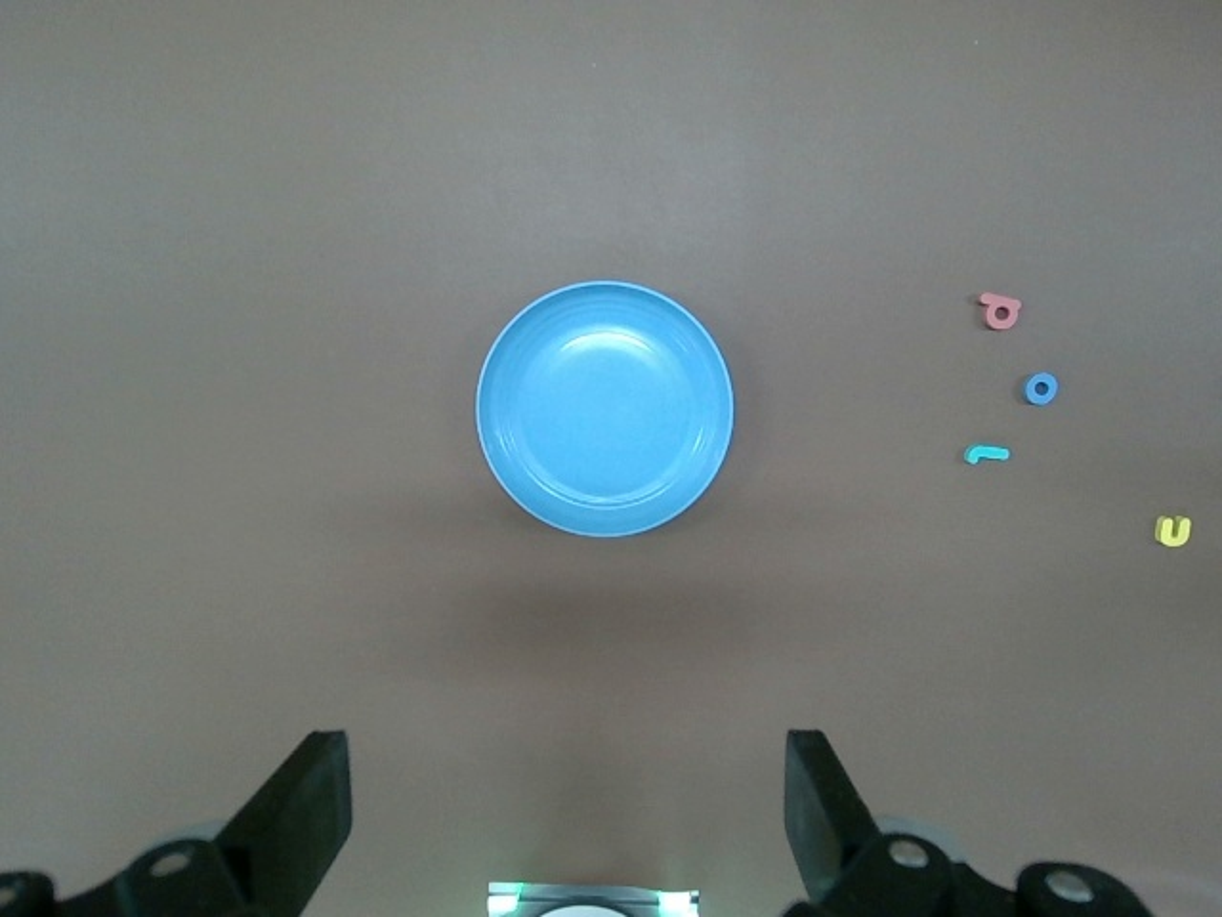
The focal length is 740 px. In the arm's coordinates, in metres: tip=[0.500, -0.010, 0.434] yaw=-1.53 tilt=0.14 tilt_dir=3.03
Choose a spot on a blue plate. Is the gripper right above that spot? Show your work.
Blue plate: at (604, 400)
Where the gripper would land: (615, 423)
Gap right in the picture: about -0.008 m
Gap up in the picture: about 0.018 m
Picture right, in the arm's axes = (cos(yaw), sin(yaw)) = (cos(-1.53), sin(-1.53)) = (0.041, -0.999)
Picture up, in the arm's axes = (-sin(yaw), cos(yaw)) = (0.999, 0.041)
Move = gap right * picture right + gap up * picture up = -0.008 * (0.041, -0.999) + 0.018 * (0.999, 0.041) = (0.018, 0.009) m
Target = tip + move = (0.500, -0.010) + (0.018, 0.009) = (0.518, -0.001) m
Length of the move = sqrt(0.018^2 + 0.009^2) = 0.02012 m
Lined up (within 0.02 m)? 0.02012 >= 0.02, so no
